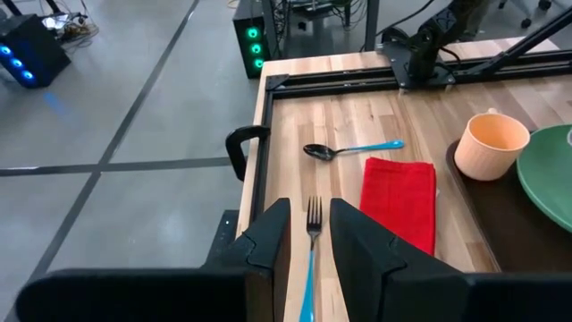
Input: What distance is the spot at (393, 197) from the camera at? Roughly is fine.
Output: approx. 20 inches
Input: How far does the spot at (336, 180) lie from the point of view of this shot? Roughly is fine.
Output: approx. 22 inches
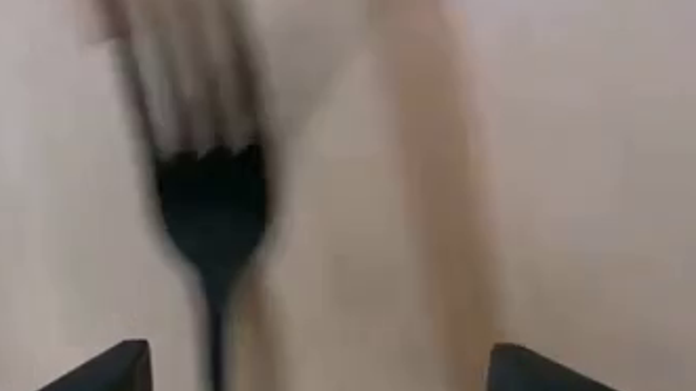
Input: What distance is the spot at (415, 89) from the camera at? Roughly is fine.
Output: approx. 5 inches
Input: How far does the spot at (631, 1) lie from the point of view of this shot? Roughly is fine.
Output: approx. 5 inches
